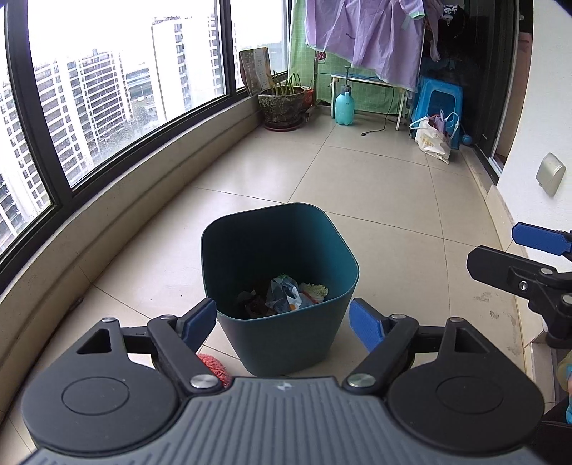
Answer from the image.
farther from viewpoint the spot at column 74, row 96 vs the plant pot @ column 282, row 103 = The plant pot @ column 282, row 103
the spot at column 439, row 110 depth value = 1365 mm
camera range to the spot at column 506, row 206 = 847 mm
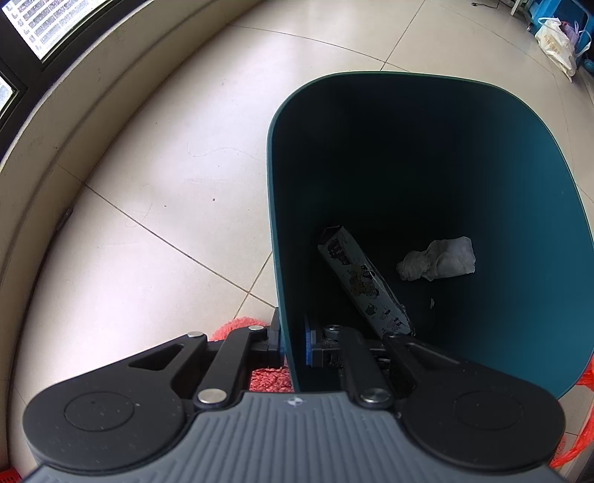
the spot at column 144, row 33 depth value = 414 mm
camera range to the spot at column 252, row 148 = 461 mm
